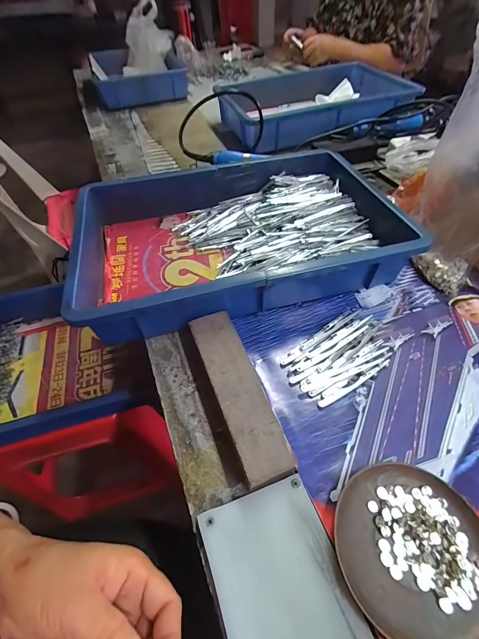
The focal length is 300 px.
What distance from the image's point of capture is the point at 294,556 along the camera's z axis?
230mm

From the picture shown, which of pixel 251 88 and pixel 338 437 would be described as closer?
pixel 338 437

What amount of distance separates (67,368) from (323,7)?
4.589 feet

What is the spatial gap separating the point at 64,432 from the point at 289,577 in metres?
0.416

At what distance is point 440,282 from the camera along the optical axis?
0.406 meters

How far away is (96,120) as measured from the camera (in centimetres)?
91.5

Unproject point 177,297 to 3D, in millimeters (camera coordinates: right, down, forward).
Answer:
(-65, -24, 311)

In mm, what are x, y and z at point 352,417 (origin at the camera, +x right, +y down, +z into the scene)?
(115, 100, 303)

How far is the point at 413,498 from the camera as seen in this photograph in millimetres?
248

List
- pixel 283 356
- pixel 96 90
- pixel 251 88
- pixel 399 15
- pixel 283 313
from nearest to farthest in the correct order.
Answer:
1. pixel 283 356
2. pixel 283 313
3. pixel 251 88
4. pixel 399 15
5. pixel 96 90

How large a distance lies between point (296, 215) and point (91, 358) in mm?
446

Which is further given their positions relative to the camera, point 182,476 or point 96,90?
point 96,90

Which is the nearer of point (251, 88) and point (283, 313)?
point (283, 313)

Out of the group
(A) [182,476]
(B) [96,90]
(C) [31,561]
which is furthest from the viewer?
(B) [96,90]

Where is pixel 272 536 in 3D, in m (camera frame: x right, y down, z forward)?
(0.026, 0.175, 0.238)

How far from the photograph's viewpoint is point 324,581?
8.66 inches

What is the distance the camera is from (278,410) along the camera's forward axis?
12.05 inches

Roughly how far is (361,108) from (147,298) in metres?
0.697

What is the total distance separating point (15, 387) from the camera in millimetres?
533

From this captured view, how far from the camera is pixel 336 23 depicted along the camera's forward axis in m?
1.008

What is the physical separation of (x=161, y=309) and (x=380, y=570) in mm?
291

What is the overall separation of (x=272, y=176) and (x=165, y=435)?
1.883ft

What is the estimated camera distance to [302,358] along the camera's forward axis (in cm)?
33.9
